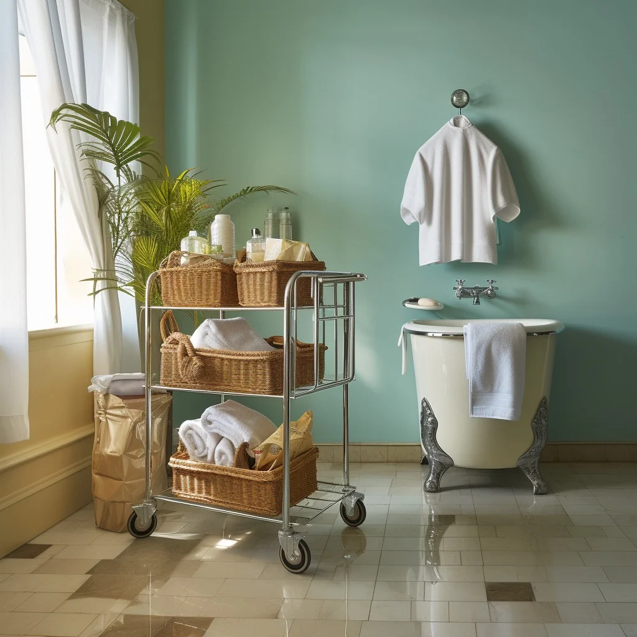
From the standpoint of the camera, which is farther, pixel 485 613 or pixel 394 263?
pixel 394 263

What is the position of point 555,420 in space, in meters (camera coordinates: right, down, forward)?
(1.21, 0.52, 3.57)

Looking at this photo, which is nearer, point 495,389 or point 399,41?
point 495,389

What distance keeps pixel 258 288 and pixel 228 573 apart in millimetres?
915

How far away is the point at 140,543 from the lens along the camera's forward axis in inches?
98.1

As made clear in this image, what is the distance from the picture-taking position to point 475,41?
11.5ft

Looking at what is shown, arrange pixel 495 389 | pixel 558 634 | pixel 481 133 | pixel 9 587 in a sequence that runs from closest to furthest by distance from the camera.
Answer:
pixel 558 634
pixel 9 587
pixel 495 389
pixel 481 133

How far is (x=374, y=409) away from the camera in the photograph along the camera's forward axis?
12.0 ft

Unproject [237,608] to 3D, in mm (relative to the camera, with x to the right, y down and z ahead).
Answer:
(-227, 817, 1970)

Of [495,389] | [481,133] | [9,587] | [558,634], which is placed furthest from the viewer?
[481,133]

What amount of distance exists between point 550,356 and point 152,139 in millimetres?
1927

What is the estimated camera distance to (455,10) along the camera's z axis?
3523 millimetres

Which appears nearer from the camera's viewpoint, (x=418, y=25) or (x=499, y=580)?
(x=499, y=580)

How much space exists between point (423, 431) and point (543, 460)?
839 millimetres

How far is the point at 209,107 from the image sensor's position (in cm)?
375

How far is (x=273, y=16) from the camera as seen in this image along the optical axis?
3.67 metres

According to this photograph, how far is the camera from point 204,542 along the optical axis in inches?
98.3

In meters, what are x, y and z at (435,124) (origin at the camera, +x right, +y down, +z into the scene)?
(0.60, -0.99, 3.57)

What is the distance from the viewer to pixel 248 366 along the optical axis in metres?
2.26

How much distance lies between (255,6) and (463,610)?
3.10 metres

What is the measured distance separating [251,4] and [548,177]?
5.87 ft

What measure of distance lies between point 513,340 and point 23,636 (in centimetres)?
202

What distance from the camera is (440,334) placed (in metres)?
2.98
